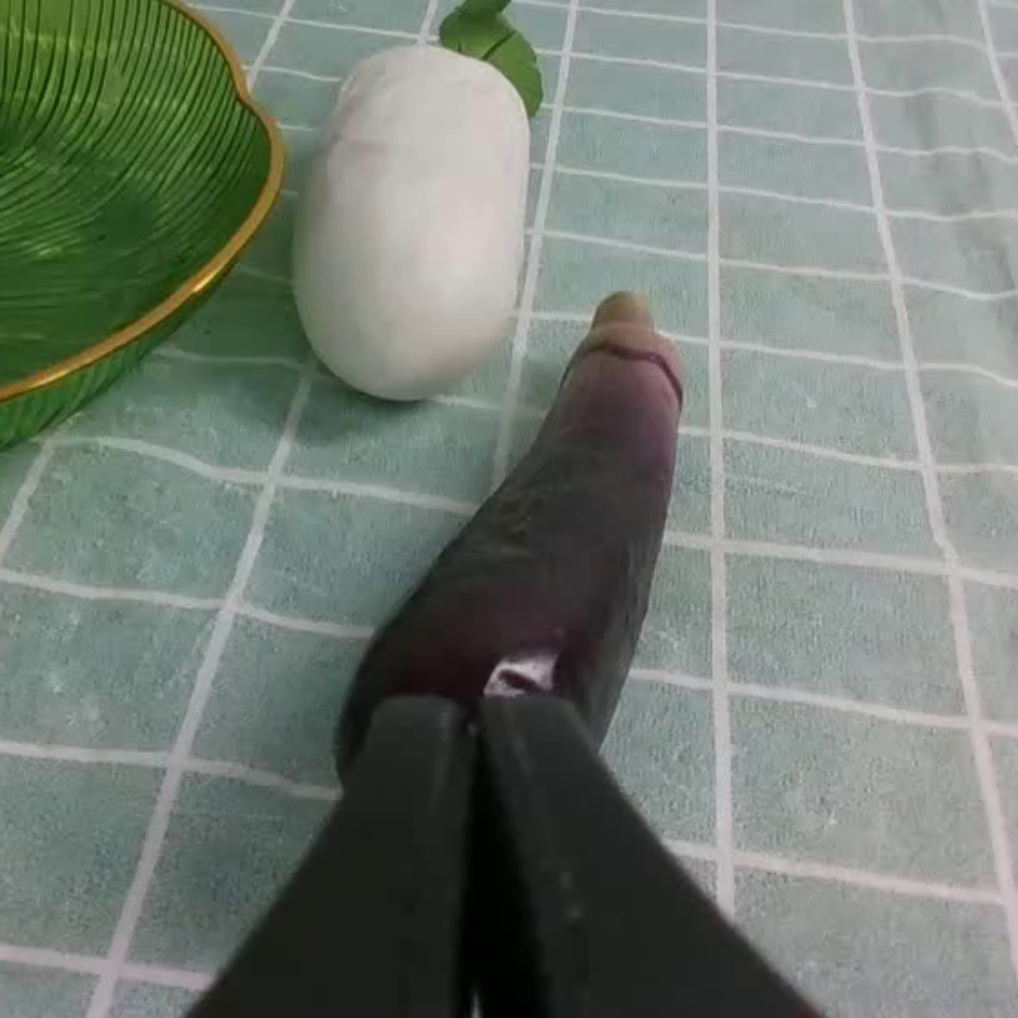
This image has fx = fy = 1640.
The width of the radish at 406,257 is 0.049 m.
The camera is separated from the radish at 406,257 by 0.353 m.
